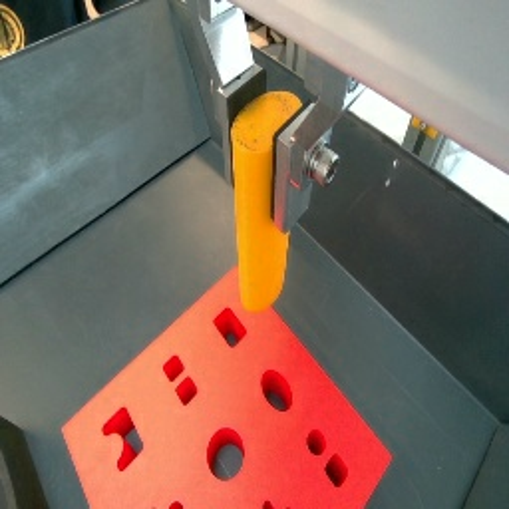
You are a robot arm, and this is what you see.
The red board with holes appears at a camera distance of 12 inches.
